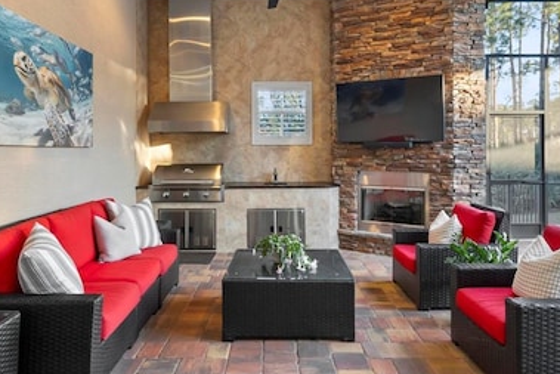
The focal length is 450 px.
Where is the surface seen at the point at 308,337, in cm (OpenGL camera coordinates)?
(20, -102, -321)

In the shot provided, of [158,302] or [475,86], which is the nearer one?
[158,302]

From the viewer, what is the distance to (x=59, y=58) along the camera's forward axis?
3.63 m

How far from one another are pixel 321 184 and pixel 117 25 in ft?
10.6

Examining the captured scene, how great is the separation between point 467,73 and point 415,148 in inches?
42.8

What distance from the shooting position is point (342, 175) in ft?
20.2

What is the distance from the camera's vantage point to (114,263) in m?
3.63

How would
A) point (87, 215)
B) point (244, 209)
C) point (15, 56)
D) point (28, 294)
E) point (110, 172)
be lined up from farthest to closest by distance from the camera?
point (244, 209)
point (110, 172)
point (87, 215)
point (15, 56)
point (28, 294)

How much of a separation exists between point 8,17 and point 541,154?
19.9 feet

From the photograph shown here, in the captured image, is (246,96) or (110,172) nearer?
(110,172)

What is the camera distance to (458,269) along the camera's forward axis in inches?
122

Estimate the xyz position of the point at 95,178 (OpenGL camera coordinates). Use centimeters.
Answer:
(-185, 10, -457)

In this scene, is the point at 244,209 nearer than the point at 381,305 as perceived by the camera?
No

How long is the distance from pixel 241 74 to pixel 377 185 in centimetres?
247

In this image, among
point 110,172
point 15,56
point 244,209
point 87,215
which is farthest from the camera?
point 244,209

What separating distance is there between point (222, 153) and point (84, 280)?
3531mm

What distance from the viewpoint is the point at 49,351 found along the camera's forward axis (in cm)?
240

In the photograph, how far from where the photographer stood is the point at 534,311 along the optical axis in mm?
2260

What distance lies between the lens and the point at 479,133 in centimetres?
534

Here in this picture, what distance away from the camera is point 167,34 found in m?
6.34

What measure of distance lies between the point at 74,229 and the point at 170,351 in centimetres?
117

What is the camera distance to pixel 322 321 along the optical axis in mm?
3176

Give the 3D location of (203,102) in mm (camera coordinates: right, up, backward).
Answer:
(-1037, 1154, -6043)
